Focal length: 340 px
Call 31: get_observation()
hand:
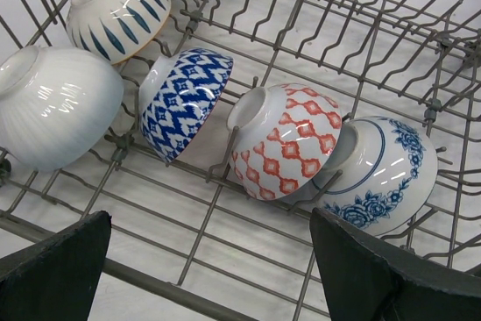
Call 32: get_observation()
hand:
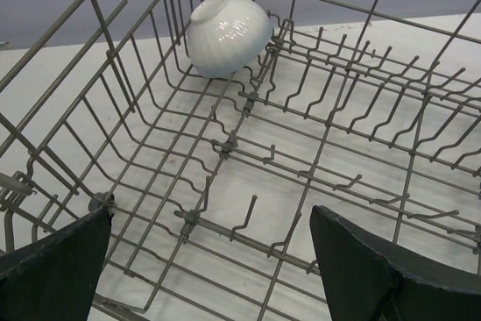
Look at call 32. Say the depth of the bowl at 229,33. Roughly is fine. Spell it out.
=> forty-one centimetres
